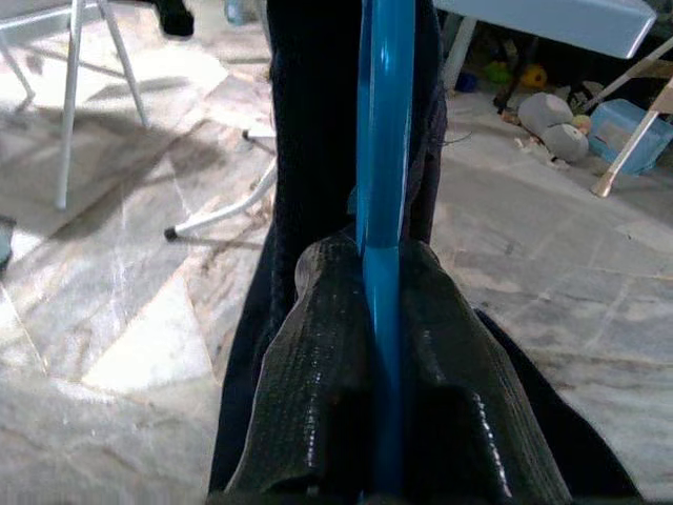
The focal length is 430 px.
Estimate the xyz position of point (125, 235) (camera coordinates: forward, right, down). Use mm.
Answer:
(1077, -527, -32)

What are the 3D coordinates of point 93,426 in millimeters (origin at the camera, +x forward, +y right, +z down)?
(779, -441, 325)

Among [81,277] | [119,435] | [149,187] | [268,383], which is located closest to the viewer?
[268,383]

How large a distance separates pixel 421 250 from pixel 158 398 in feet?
2.89

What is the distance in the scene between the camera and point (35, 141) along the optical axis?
49.32 inches

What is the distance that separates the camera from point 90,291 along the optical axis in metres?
0.95

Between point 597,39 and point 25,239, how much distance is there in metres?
1.18

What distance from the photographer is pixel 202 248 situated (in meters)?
1.09

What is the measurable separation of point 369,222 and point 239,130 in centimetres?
148.5

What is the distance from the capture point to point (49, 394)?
80.3cm

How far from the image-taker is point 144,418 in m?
0.80

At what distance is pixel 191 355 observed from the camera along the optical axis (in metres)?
0.90

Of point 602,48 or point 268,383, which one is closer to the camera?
point 268,383

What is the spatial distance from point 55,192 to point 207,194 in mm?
389

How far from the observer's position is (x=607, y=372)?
1058 millimetres

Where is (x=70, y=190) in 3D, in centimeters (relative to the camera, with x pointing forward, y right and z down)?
(114.7, -70.9, -15.3)

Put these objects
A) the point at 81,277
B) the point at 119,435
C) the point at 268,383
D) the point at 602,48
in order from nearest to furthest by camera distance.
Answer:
the point at 268,383 → the point at 602,48 → the point at 119,435 → the point at 81,277

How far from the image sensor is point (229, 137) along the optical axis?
143.1 cm

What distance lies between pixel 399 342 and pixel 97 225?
3.900 ft

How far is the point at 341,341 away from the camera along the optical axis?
0.06m

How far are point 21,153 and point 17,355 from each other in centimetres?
66.1

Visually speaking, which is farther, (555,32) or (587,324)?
(587,324)
